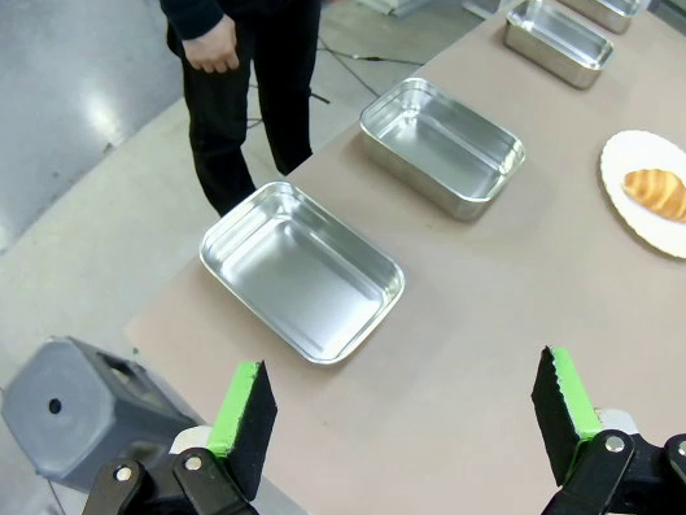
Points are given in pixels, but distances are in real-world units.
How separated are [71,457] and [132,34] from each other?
207.3 centimetres

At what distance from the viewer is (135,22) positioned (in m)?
2.11

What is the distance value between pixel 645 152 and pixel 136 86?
199.2 centimetres

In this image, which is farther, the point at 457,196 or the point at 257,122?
the point at 257,122

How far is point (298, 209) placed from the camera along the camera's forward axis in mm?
507

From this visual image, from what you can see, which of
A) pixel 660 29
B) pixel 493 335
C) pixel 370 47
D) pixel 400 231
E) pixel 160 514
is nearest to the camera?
pixel 160 514

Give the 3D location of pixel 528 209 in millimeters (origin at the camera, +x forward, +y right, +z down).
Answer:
(558, 232, -60)

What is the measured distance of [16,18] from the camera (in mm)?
2200

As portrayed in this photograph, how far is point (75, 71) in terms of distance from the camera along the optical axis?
6.378ft

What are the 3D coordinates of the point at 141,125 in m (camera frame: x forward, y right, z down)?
(1.785, -0.840, -0.541)

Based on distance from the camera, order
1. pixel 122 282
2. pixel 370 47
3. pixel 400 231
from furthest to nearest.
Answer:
pixel 370 47, pixel 122 282, pixel 400 231

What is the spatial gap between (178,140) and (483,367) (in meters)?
1.63

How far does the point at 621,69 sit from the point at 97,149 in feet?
6.01

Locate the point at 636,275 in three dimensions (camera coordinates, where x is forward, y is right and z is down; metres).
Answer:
(0.518, 0.371, 0.026)

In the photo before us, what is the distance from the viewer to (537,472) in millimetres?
412

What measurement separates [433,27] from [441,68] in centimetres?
166.8

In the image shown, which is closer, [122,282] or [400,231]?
[400,231]

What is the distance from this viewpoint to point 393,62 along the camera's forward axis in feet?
6.40

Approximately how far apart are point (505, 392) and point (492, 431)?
4.4 cm

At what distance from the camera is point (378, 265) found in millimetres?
472

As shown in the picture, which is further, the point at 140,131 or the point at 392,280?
the point at 140,131

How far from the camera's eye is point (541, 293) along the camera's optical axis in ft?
1.66

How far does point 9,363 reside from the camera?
132.1cm
